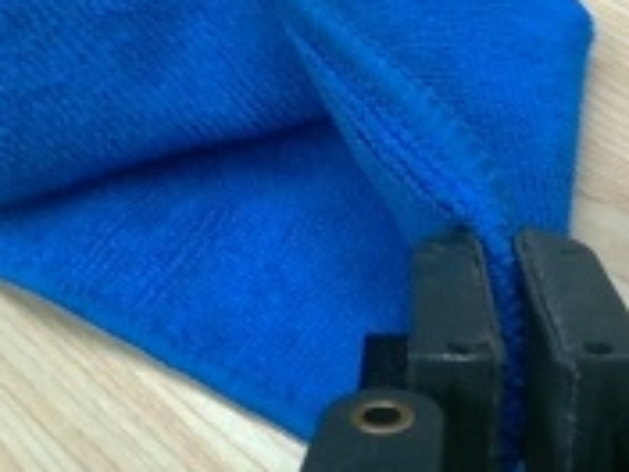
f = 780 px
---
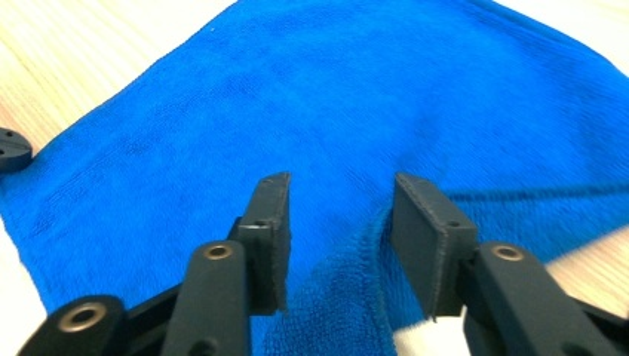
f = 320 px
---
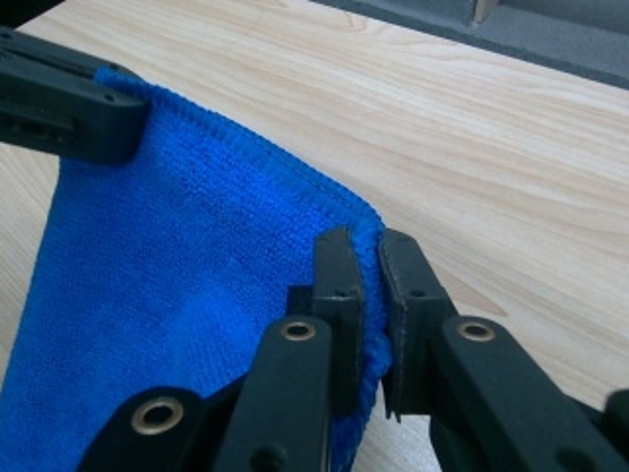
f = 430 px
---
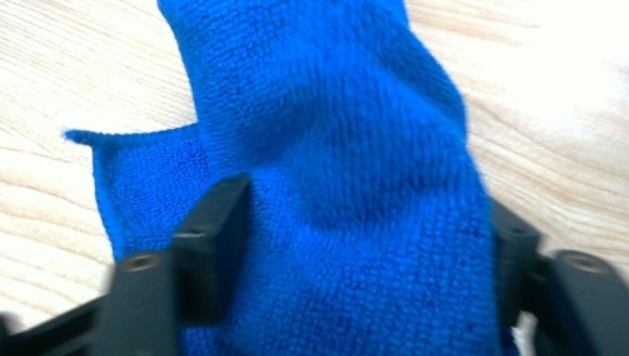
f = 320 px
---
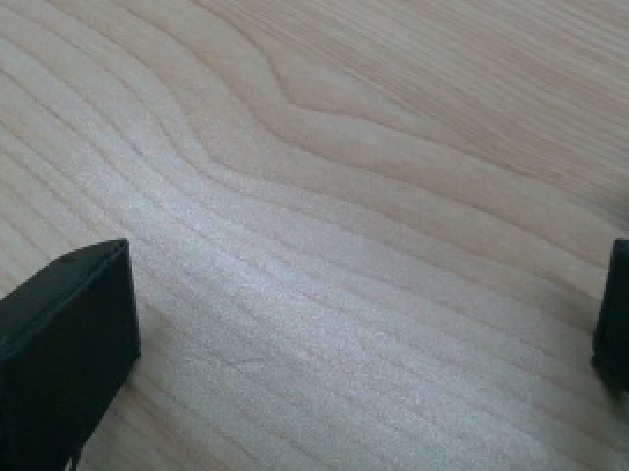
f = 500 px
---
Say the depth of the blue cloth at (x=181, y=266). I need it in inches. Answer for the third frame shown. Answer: 4.5 inches
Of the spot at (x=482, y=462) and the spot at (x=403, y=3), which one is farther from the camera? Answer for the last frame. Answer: the spot at (x=403, y=3)
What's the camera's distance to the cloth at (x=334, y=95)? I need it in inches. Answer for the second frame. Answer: 7.7 inches
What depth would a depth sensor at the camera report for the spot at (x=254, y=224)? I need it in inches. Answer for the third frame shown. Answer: 4.2 inches
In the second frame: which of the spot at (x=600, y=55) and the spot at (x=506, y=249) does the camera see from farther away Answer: the spot at (x=600, y=55)
